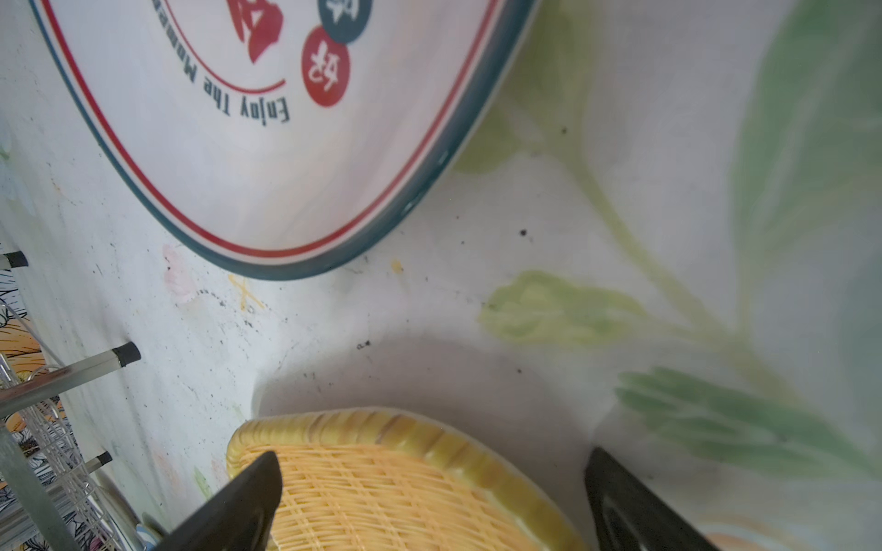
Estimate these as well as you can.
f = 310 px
Report fingertip-to-dish rack @ (x=72, y=372) range. ~0.305 metres
To point the jaws dead-on at the yellow woven-look square plate @ (x=381, y=477), how much should they move horizontally and vertically in the tool frame? Left: 0.019 metres, then down: 0.019 metres
